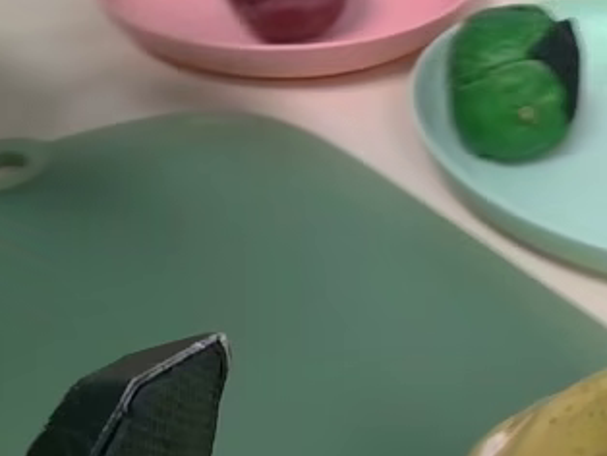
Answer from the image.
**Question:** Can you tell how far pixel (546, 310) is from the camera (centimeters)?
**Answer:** 23.0 cm

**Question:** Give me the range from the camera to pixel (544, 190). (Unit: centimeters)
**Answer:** 27.7 cm

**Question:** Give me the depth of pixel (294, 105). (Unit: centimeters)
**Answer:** 33.5 cm

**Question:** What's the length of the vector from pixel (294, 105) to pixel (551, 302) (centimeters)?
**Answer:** 15.1 cm

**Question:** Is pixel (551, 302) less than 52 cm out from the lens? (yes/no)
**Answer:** yes

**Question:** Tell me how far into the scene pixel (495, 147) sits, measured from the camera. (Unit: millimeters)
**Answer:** 285 mm

